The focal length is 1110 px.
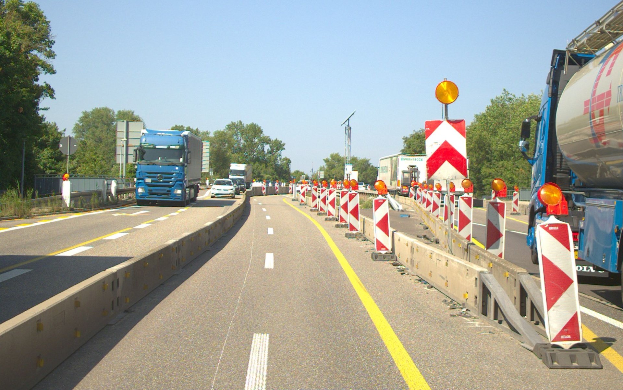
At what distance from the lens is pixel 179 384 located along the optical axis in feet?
27.2

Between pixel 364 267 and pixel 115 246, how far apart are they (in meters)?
7.10

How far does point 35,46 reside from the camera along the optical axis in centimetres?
4656

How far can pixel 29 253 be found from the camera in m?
21.9

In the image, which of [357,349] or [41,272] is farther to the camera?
[41,272]

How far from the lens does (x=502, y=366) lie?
9.28 meters

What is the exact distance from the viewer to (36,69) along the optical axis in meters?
53.0

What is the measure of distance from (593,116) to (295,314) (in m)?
5.69

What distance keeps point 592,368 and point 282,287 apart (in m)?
7.38

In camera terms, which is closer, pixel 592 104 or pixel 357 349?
pixel 357 349

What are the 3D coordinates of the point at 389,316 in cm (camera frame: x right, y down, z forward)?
(90, 141, 1254)

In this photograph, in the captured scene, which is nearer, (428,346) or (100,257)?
(428,346)

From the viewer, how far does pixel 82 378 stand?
848cm

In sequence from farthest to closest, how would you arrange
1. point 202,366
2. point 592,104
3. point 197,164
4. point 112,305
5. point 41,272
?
1. point 197,164
2. point 41,272
3. point 592,104
4. point 112,305
5. point 202,366

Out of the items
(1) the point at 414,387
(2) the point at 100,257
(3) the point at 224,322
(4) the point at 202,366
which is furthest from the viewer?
(2) the point at 100,257

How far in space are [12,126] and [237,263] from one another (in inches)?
181

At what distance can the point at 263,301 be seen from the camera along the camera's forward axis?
13.9 meters

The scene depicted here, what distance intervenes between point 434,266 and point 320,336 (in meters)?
5.70

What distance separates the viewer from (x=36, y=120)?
52.4m

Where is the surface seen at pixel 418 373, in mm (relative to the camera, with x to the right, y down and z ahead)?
(867, 1445, 8875)

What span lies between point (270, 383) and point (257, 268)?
10.5 metres

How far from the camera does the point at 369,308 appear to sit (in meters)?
13.4

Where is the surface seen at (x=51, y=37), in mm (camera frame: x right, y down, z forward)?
(-12398, -7327, 53396)
